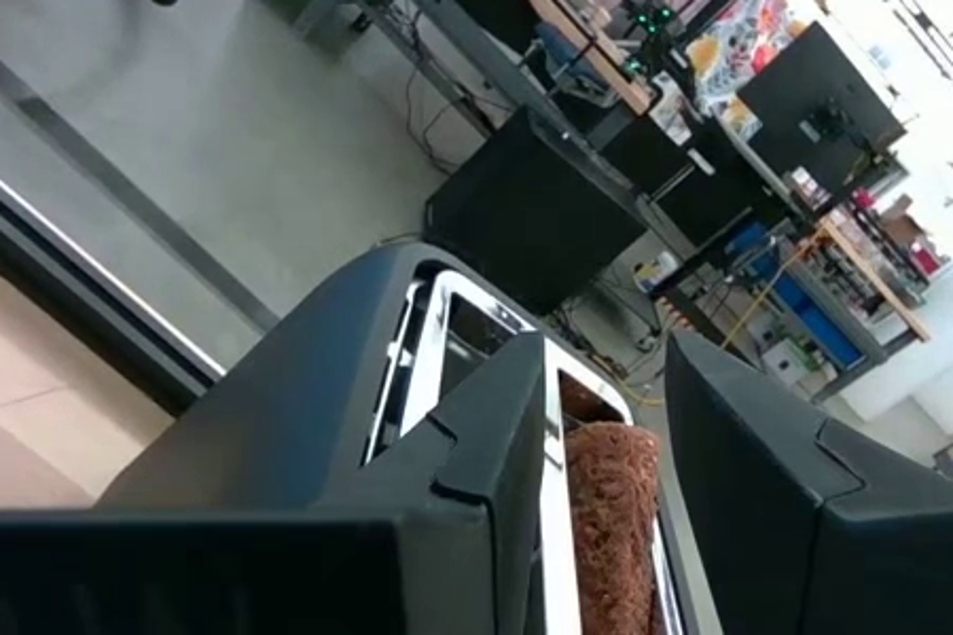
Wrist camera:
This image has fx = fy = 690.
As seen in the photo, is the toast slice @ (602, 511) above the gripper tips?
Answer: no
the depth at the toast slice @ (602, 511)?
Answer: 19.7 cm
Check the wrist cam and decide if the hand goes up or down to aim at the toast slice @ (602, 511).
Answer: down
